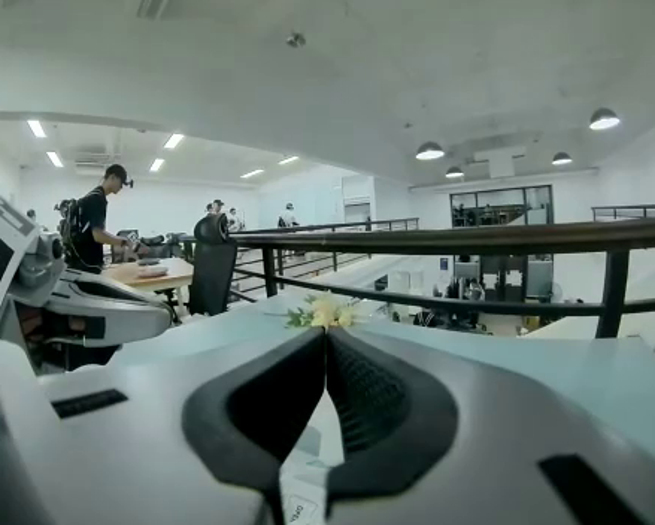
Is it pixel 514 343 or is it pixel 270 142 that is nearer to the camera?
pixel 514 343

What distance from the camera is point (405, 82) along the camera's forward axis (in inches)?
112.52

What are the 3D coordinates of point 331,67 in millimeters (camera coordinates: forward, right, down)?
(2586, 55, -2887)

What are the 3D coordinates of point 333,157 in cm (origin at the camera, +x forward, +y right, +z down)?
(363.3, 10.1, -183.0)

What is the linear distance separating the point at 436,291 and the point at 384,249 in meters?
6.595

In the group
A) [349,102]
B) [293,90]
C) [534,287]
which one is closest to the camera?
[293,90]

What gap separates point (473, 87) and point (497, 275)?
219.73 inches

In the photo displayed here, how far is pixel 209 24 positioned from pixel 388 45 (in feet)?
7.698

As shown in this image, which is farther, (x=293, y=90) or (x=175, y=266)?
(x=293, y=90)

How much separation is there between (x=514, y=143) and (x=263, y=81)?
5777 mm

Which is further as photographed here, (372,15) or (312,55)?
(312,55)

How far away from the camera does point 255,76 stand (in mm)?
2180

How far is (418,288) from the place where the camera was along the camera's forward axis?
672.3 centimetres

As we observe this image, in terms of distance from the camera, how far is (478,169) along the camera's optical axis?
511.7 centimetres

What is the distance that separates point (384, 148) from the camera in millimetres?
4579

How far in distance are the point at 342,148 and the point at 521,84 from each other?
3.548 metres

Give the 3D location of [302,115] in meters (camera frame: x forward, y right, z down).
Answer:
(2.875, -0.394, -2.166)

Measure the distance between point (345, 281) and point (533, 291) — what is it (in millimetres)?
6192

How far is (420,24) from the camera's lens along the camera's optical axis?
1.705m

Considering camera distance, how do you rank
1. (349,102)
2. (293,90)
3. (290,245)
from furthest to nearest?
(349,102)
(293,90)
(290,245)

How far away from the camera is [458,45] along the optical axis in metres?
1.930

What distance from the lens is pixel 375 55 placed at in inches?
91.68

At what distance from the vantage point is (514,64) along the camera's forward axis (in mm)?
2006
